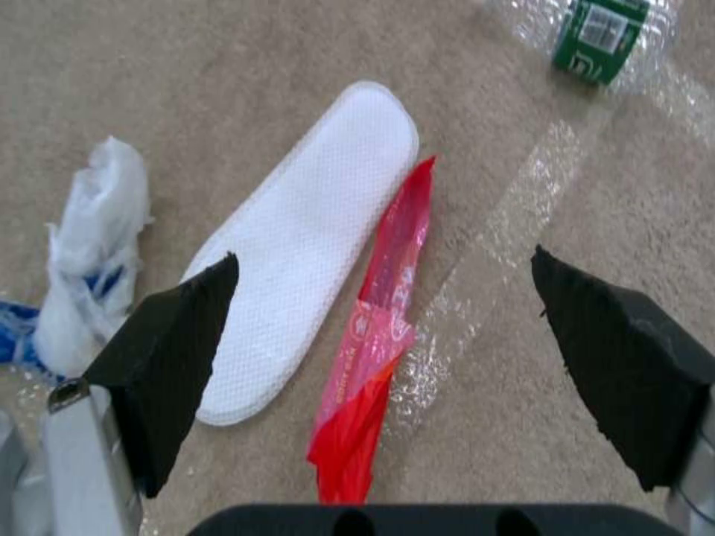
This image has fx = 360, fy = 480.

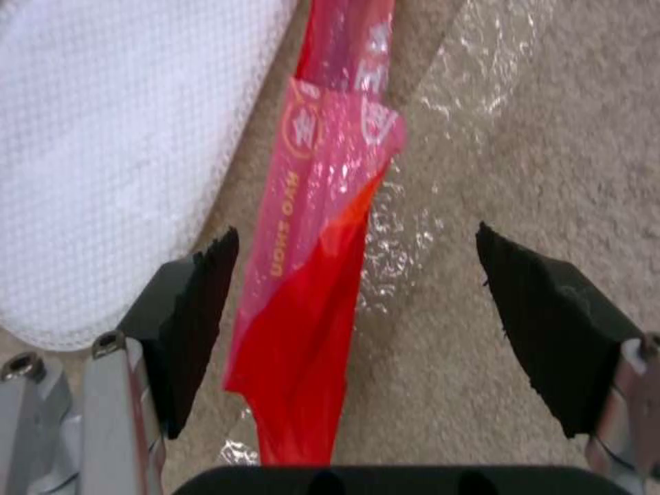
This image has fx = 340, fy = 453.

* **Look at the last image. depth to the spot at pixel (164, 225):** 15.1 cm
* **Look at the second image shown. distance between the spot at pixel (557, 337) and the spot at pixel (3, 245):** 21.5 cm
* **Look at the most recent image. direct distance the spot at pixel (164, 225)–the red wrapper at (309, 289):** 7.3 cm
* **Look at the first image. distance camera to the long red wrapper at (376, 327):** 27.3 cm
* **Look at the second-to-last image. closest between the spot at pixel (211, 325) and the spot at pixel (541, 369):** The spot at pixel (211, 325)
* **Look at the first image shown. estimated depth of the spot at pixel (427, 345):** 30.3 cm
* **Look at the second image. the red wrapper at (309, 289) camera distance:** 12.9 cm
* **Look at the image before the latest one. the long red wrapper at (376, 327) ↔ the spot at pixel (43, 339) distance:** 24.9 cm
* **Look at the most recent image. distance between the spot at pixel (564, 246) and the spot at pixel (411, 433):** 10.5 cm
